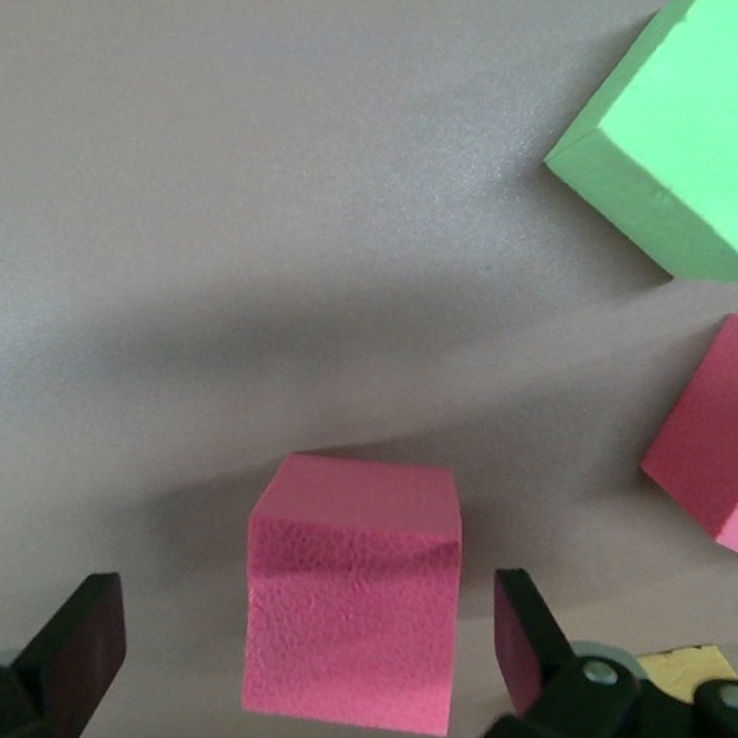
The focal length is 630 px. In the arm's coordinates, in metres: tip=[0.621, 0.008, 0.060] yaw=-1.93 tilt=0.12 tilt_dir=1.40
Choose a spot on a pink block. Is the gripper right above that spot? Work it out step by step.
Pink block: pixel (353, 567)
Spot straight below the gripper: (313, 567)
Error right in the picture ≈ 0.010 m
Error up in the picture ≈ 0.001 m
Picture right, in the arm's axes = (cos(yaw), sin(yaw)) = (cos(-1.93), sin(-1.93)) = (-0.352, -0.936)
Picture up, in the arm's axes = (-sin(yaw), cos(yaw)) = (0.936, -0.352)
Move = error right × picture right + error up × picture up = 0.010 × (-0.352, -0.936) + 0.001 × (0.936, -0.352) = (-0.003, -0.010) m
New position = tip + move = (0.621, 0.008) + (-0.003, -0.010) = (0.618, -0.002) m
Distance to move = √((-0.003)² + (-0.010)²) = 0.010 m
Lined up (within 0.02 m)? 0.010 < 0.02, so yes
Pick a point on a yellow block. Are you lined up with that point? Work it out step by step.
Yellow block: pixel (676, 671)
Spot straight below the gripper: (313, 567)
Error right in the picture ≈ 0.116 m
Error up in the picture ≈ -0.059 m
Picture right, in the arm's axes = (cos(yaw), sin(yaw)) = (cos(-1.93), sin(-1.93)) = (-0.352, -0.936)
Picture up, in the arm's axes = (-sin(yaw), cos(yaw)) = (0.936, -0.352)
Move = error right × picture right + error up × picture up = 0.116 × (-0.352, -0.936) + (-0.059) × (0.936, -0.352) = (-0.096, -0.088) m
New position = tip + move = (0.621, 0.008) + (-0.096, -0.088) = (0.525, -0.080) m
Distance to move = √((-0.096)² + (-0.088)²) = 0.130 m
Lined up (within 0.02 m)? 0.130 ≥ 0.02, so no
